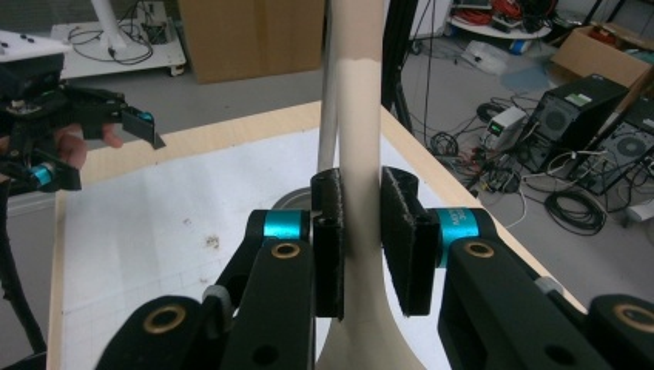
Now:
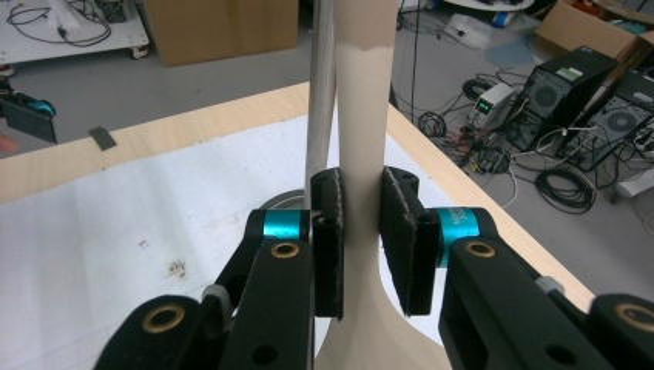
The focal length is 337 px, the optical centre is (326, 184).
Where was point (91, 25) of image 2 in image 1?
[137, 46]
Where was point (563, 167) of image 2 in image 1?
[574, 189]
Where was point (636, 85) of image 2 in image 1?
[645, 112]
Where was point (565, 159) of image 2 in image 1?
[575, 182]
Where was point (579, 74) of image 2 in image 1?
[588, 100]
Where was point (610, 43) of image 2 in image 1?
[625, 72]
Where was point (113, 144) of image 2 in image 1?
[163, 144]
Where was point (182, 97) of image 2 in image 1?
[212, 112]
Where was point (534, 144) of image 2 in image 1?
[545, 166]
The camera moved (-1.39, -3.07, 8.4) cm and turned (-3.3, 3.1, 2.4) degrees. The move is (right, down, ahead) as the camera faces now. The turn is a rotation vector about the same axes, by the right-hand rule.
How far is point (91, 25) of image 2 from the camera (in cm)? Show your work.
Same point in image 1: (137, 46)
Lens distortion: small
Corrected for the turn = (137, 46) rotated by (3.3, -3.1, -2.4) degrees = (100, 27)
Parallax in x = 100 - 91 = 9 px, too small to triangulate
Depth by eye ~ 166.1 cm
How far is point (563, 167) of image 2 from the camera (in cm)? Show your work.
Same point in image 1: (574, 189)
Lens distortion: small
Corrected for the turn = (574, 189) rotated by (3.3, -3.1, -2.4) degrees = (547, 160)
Parallax in x = 547 - 563 = -16 px
Pixels from centre = 547 - 326 = 221 px
Depth = (focal length * move right - pixels from centre * move ahead) / parallax = (337 * (-1.39) - 221 * 8.4) / (-16) = (-468.43 - 1856.4) / (-16) = -2324.83 / (-16) = 145.3 cm
